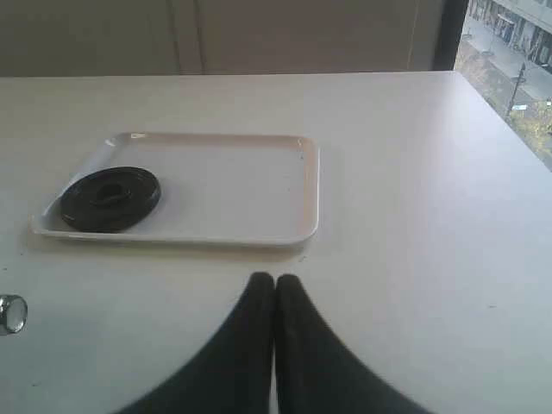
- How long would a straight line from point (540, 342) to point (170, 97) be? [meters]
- about 0.561 meters
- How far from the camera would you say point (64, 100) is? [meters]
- about 0.671 meters
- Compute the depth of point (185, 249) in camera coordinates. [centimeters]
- about 38.2 centimeters
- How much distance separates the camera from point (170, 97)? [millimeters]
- about 662 millimeters
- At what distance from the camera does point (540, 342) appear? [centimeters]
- about 29.1 centimeters
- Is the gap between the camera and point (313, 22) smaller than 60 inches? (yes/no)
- yes
